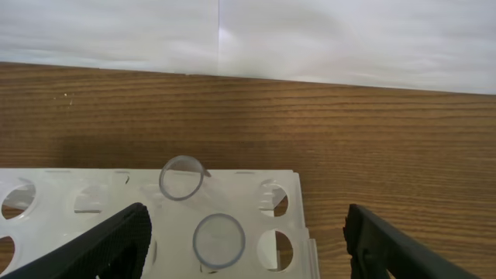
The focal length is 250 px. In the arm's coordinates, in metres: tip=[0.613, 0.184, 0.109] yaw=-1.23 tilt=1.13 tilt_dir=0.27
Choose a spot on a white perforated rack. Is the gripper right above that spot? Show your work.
White perforated rack: at (92, 203)
Where the gripper would land: (243, 231)
Error right in the image ~ -0.074 m
Error up in the image ~ 0.008 m
Image right, in the arm's axes = (cos(yaw), sin(yaw)) = (cos(-1.23), sin(-1.23)) = (0.334, -0.942)
Image up, in the arm's axes = (-sin(yaw), cos(yaw)) = (0.942, 0.334)
Move = error right * image right + error up * image up = -0.074 * (0.334, -0.942) + 0.008 * (0.942, 0.334) = (-0.017, 0.072) m
Target = tip + move = (0.613, 0.184) + (-0.017, 0.072) = (0.596, 0.256) m
Length of the move = sqrt((-0.017)**2 + 0.072**2) = 0.074 m
Lined up (within 0.02 m)? 0.074 >= 0.02, so no
